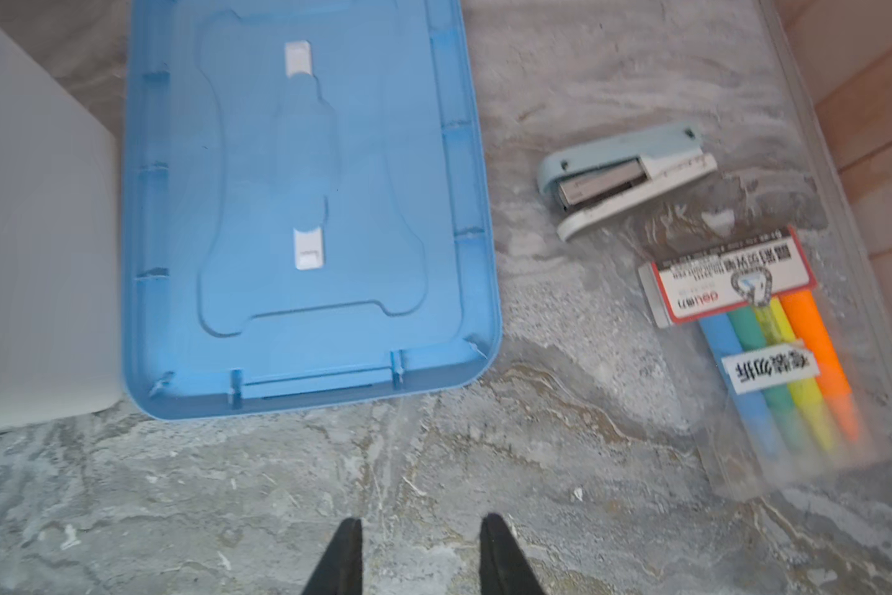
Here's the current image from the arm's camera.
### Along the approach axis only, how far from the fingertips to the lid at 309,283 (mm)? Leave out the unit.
194

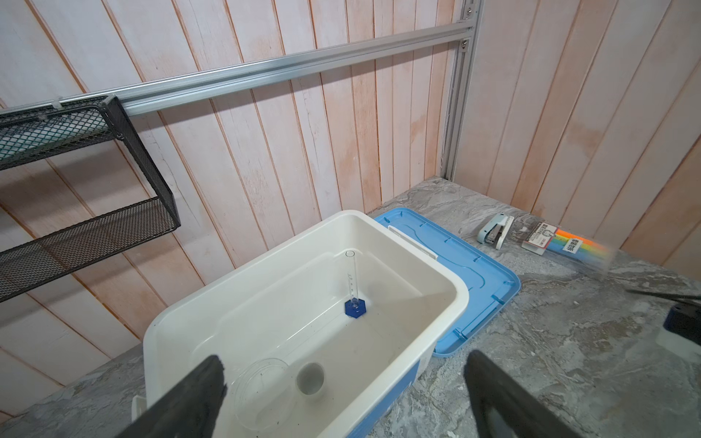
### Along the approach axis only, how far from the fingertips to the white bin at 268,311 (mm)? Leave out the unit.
236

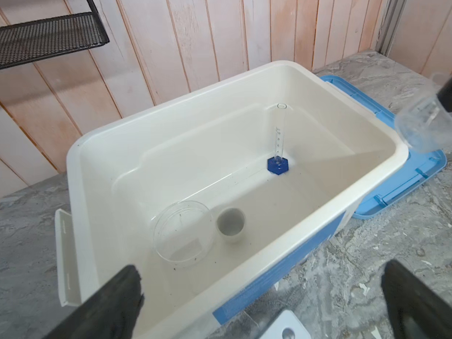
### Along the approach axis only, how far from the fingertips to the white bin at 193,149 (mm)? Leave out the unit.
272

